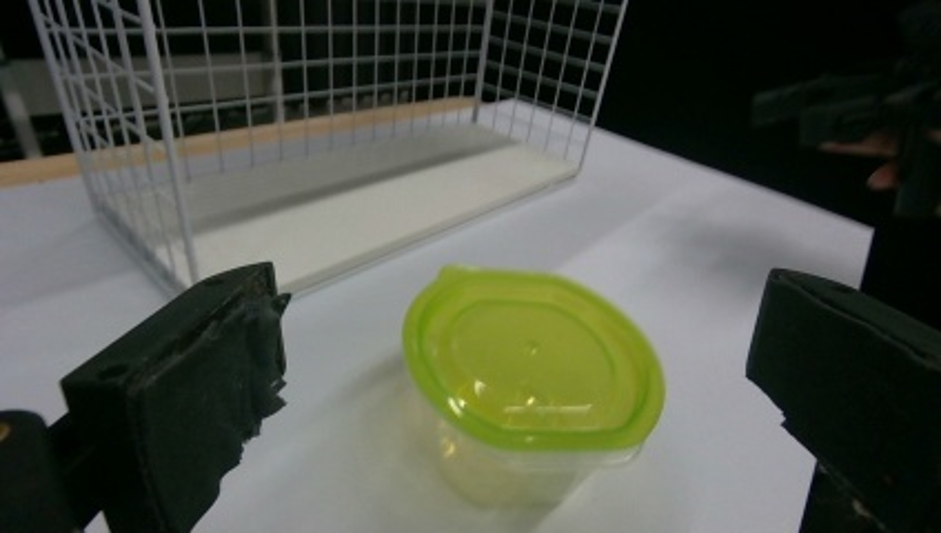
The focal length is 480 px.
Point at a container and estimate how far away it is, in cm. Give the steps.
Pixel: (533, 365)
Edges: (418, 386), (664, 386)
Apparent size = 664 − 418 = 246 px
True size ≈ 9.6 cm
Depth = focal length × true size ÷ apparent size = 480 × 9.6 ÷ 246 = 18.7 cm
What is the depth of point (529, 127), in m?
0.631
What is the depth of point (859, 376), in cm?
6.8
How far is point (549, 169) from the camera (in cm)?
49.9
